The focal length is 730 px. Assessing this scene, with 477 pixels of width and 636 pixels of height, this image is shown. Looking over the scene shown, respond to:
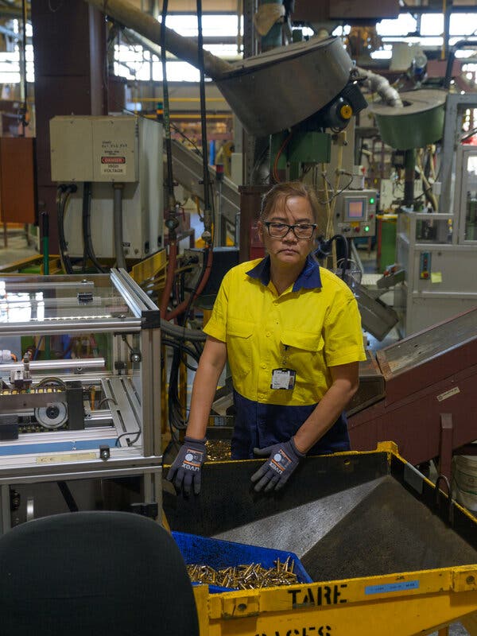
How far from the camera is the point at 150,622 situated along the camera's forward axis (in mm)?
1288

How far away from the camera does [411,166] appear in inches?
277

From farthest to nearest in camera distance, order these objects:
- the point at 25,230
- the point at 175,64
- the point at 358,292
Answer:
the point at 175,64, the point at 25,230, the point at 358,292

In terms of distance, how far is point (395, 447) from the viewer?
227cm

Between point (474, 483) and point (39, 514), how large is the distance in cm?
232

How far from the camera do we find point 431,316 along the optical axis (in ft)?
19.0

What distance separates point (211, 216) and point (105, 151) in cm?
78

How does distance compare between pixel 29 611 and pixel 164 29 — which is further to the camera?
pixel 164 29

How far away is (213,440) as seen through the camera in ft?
10.9

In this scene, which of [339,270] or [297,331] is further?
[339,270]

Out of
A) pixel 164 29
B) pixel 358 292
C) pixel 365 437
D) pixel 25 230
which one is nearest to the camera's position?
pixel 365 437

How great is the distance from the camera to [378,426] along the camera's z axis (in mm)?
3256

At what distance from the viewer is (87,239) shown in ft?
13.8

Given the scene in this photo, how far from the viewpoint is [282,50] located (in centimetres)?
359

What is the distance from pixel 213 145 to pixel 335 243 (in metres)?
11.2

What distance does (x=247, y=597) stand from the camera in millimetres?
1630

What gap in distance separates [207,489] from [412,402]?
1.39 meters

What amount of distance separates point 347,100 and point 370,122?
31.4ft

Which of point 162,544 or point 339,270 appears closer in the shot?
point 162,544

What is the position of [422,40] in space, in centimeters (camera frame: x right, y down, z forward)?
(344, -519, 1359)

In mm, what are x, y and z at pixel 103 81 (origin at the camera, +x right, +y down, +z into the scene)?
(-1047, -1838, 5652)

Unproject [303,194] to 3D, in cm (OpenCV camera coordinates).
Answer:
(18, -34, 199)

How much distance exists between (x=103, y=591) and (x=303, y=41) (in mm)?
3097
